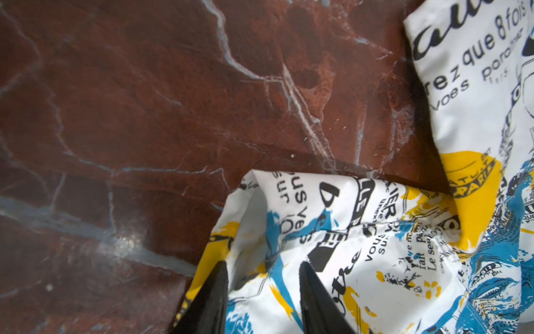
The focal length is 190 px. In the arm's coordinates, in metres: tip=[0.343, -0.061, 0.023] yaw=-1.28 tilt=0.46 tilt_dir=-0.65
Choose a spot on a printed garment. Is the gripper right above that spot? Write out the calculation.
Printed garment: at (421, 261)
Where the gripper would land: (254, 255)
Error right in the picture ≈ 0.119 m
Error up in the picture ≈ -0.021 m
Picture right, in the arm's axes = (cos(yaw), sin(yaw)) = (cos(-1.28), sin(-1.28)) = (0.287, -0.958)
Picture up, in the arm's axes = (-sin(yaw), cos(yaw)) = (0.958, 0.287)
Move = error right × picture right + error up × picture up = 0.119 × (0.287, -0.958) + (-0.021) × (0.958, 0.287) = (0.014, -0.120) m
Target = tip + move = (0.343, -0.061) + (0.014, -0.120) = (0.357, -0.181) m
Length of the move = √(0.014² + (-0.120)²) = 0.121 m
Lined up (within 0.02 m)? 0.121 ≥ 0.02, so no
